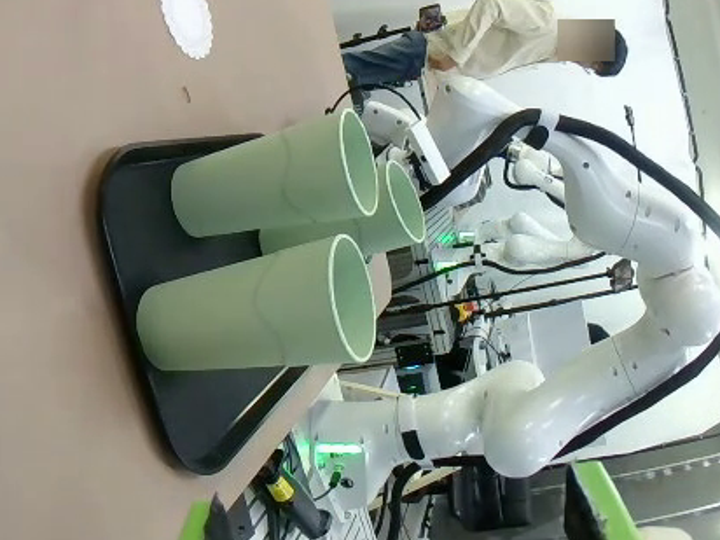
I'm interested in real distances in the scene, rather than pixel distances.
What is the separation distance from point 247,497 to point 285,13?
2.219 feet

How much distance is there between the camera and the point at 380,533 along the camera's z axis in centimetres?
116.3

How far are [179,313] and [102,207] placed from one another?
9.0 centimetres

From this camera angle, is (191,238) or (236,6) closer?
(191,238)

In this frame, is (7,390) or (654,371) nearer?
(7,390)

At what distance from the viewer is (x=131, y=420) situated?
415mm

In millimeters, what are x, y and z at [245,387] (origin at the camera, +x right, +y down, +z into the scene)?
(-108, 110, 583)

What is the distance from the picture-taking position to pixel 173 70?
53.9cm

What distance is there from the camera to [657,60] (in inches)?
119.33

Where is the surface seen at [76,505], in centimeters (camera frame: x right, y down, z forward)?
(-17.3, 14.2, 34.1)

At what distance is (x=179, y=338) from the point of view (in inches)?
16.54

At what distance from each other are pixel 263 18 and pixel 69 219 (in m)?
0.487

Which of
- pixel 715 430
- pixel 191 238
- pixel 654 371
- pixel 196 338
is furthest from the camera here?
pixel 715 430

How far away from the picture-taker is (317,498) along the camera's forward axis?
35.79 inches

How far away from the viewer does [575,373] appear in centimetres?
87.4

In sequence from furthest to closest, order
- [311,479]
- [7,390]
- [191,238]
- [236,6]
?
[311,479], [236,6], [191,238], [7,390]

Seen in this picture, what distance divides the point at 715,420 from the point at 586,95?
6.945 feet

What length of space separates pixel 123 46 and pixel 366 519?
38.26 inches

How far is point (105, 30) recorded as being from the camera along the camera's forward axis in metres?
0.441

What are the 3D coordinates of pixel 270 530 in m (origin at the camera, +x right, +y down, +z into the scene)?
(-0.129, 0.362, 0.829)

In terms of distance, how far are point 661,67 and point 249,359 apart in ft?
10.936

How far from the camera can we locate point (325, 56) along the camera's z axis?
3.403 feet
